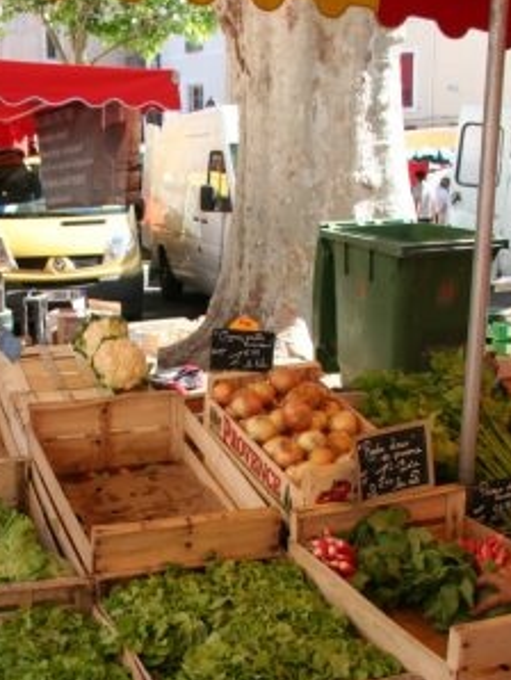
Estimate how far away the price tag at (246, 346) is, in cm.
458.2
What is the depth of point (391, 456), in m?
3.66
